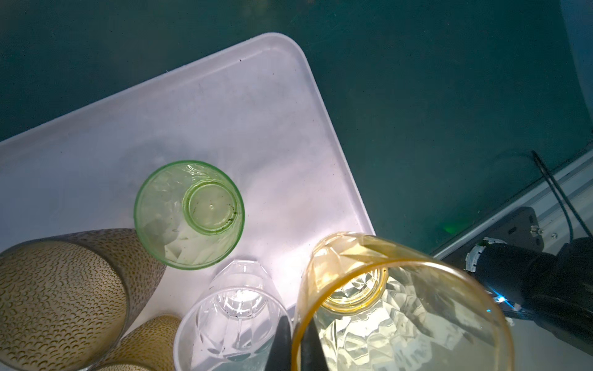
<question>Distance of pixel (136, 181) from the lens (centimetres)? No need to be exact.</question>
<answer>roughly 20 cm</answer>
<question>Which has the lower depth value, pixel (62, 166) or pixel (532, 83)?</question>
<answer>pixel (62, 166)</answer>
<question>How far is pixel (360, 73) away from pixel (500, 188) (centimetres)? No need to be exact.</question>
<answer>roughly 25 cm</answer>
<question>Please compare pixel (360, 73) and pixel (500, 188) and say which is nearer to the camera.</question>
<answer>pixel (360, 73)</answer>
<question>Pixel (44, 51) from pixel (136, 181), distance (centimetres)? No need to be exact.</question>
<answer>roughly 13 cm</answer>
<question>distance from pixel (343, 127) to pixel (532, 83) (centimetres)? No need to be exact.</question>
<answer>roughly 28 cm</answer>
